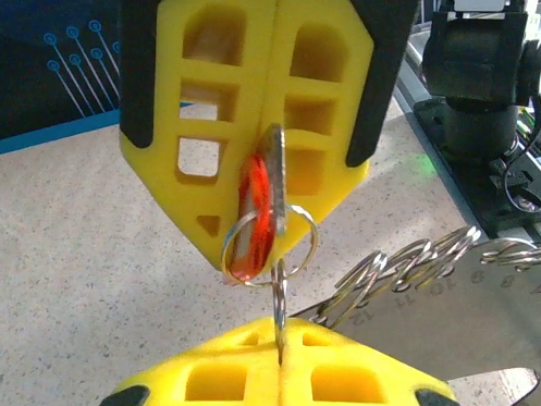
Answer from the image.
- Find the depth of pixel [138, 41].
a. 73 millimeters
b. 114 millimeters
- a.
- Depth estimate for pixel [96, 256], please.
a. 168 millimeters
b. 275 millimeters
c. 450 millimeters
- c.
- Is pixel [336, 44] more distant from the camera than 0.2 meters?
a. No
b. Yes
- a.
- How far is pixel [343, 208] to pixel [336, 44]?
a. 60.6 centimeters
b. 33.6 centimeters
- b.
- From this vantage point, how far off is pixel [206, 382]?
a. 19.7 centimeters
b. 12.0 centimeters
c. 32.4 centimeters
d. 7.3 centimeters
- d.
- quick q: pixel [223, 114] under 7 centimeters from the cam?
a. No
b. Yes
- a.
